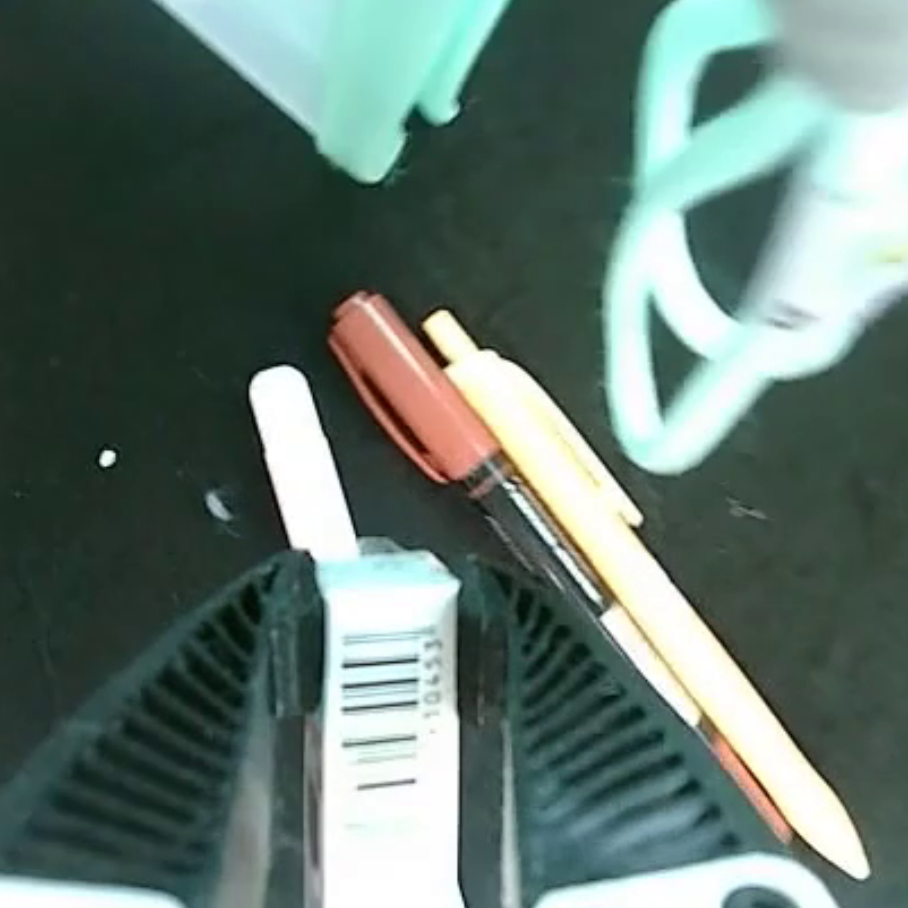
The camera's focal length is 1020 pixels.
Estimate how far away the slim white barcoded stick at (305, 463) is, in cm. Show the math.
Real size ≈ 1.4 cm
Opposite edges: (268, 474), (333, 456)
Size in the image = √((333 - 268)² + (474 - 456)²) = 67 px
Distance from the camera = focal length · real size / size in the image = 1020 · 1.4 / 67 = 21.3 cm
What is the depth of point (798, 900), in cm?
7.7
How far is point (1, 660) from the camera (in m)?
0.222
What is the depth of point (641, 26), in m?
0.253
